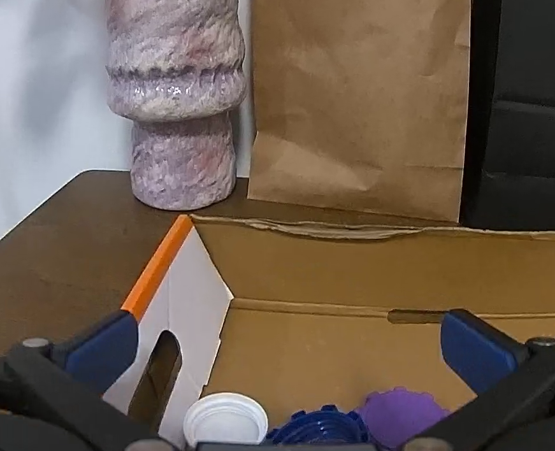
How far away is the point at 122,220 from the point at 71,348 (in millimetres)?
346

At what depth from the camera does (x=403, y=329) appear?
30.0 centimetres

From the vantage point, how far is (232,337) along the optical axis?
294 mm

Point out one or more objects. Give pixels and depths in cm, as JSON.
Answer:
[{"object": "open cardboard box", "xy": [420, 246], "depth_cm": 28.5}, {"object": "mottled vase", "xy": [172, 83], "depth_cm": 37.8}, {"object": "white cap", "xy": [224, 418], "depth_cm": 21.8}, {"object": "brown paper bag", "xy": [360, 71], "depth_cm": 40.1}, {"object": "purple cap", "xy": [404, 411], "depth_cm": 21.8}, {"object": "blue ribbed cap", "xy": [318, 427], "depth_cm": 20.5}]

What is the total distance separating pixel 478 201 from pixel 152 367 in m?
0.308

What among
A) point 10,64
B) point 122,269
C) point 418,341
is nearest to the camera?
point 418,341

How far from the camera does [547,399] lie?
7.6 centimetres

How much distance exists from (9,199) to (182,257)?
501mm

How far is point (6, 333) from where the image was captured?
0.289 metres

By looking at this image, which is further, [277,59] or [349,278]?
[277,59]

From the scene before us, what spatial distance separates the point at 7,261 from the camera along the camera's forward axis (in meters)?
0.365

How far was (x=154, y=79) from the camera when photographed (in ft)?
1.234

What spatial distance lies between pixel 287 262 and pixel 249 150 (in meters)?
0.228

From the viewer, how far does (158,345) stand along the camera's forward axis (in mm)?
222

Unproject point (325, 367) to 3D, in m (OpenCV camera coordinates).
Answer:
(0.028, 0.084, 0.273)

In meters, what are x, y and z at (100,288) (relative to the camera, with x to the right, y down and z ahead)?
(-0.133, 0.049, 0.339)

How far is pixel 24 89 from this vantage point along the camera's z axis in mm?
540

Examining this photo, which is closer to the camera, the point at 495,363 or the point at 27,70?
the point at 495,363
